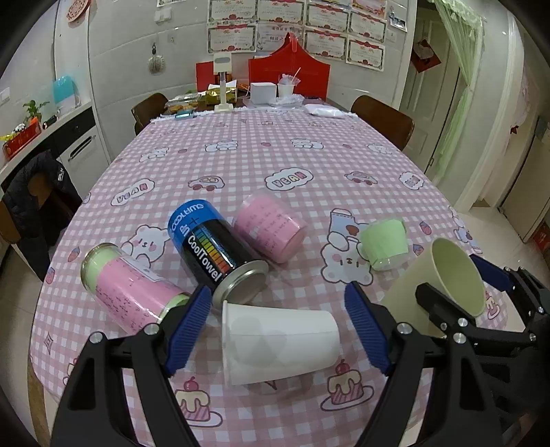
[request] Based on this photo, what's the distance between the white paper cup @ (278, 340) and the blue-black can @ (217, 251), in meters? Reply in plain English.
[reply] Approximately 0.091 meters.
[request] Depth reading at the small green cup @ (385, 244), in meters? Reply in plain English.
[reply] The small green cup @ (385, 244) sits about 0.212 meters away.
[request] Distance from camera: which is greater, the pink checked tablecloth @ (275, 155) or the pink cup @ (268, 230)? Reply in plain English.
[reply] I think the pink checked tablecloth.
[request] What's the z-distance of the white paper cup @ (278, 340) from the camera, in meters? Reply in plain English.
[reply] Close to 0.131 meters.
